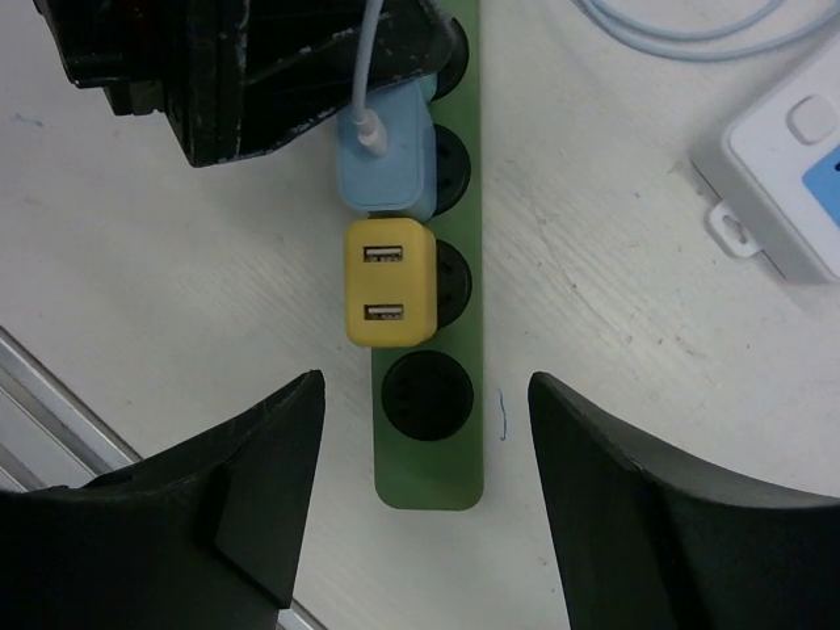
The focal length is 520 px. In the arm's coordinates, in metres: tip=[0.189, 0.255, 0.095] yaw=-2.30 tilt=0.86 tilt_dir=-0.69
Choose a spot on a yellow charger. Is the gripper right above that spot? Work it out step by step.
Yellow charger: at (389, 252)
Where the gripper would land: (432, 366)
Error right in the picture ≈ -0.011 m
Error up in the picture ≈ 0.039 m
Picture right, in the arm's axes = (cos(yaw), sin(yaw)) = (cos(-2.30), sin(-2.30)) = (-0.666, -0.746)
Picture up, in the arm's axes = (-sin(yaw), cos(yaw)) = (0.746, -0.666)
Move = error right × picture right + error up × picture up = -0.011 × (-0.666, -0.746) + 0.039 × (0.746, -0.666) = (0.036, -0.018) m
Goal = tip + move = (0.189, 0.255) + (0.036, -0.018) = (0.225, 0.237) m
Distance to move = √(0.036² + (-0.018)²) = 0.040 m
Lined up (within 0.02 m)? 0.040 ≥ 0.02, so no
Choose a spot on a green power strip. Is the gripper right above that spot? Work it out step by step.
Green power strip: at (421, 475)
Where the gripper would land: (432, 366)
Error right in the picture ≈ -0.005 m
Error up in the picture ≈ -0.044 m
Picture right, in the arm's axes = (cos(yaw), sin(yaw)) = (cos(-2.30), sin(-2.30)) = (-0.666, -0.746)
Picture up, in the arm's axes = (-sin(yaw), cos(yaw)) = (0.746, -0.666)
Move = error right × picture right + error up × picture up = -0.005 × (-0.666, -0.746) + (-0.044) × (0.746, -0.666) = (-0.029, 0.033) m
Goal = tip + move = (0.189, 0.255) + (-0.029, 0.033) = (0.160, 0.288) m
Distance to move = √((-0.029)² + 0.033²) = 0.044 m
Lined up (within 0.02 m)? 0.044 ≥ 0.02, so no
